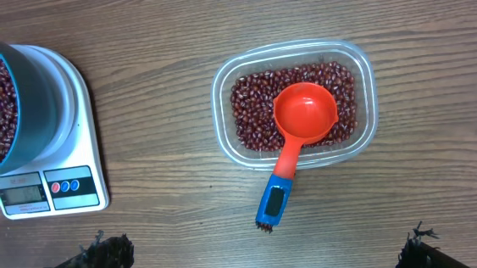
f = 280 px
Question: For the red scoop at x=302, y=114, what's the left/right correction for the gripper (cm)? Positive means right.
Answer: 3.4

Question: What distance separates the blue handle at x=277, y=199 from the camera (cm)?
Answer: 25.6

Question: After a 9 centimetres push forward along its pointing axis, is the end effector still shy of the red scoop at x=302, y=114? Return a boolean.
Answer: True

Question: What's the lateral misalignment of the blue handle at x=277, y=199 relative to the jaws (cm)? Use signs: + is right.
Answer: 0.7

